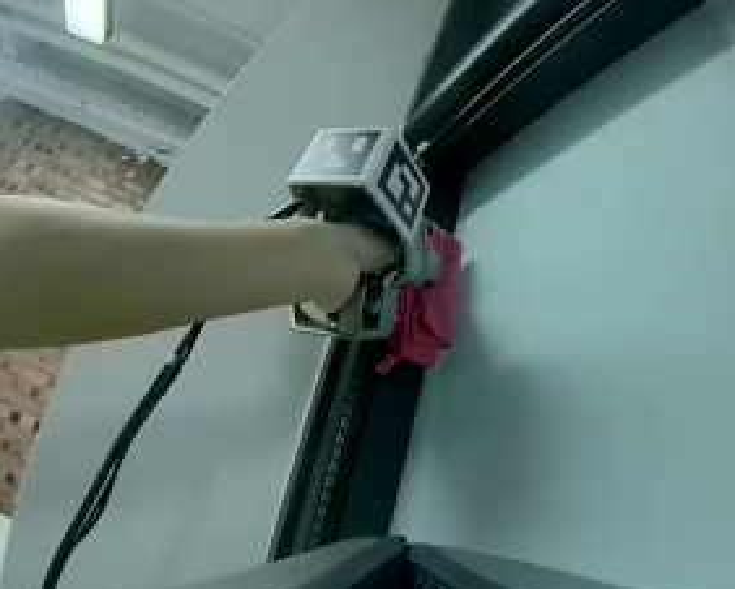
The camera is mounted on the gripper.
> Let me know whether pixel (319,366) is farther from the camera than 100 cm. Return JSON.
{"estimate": false}
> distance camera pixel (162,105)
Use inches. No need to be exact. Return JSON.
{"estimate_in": 71}
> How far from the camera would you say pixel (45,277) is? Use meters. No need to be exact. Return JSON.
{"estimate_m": 0.15}
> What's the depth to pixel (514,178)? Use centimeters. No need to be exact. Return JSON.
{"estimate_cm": 45}
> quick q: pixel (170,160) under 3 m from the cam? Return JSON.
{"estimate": true}
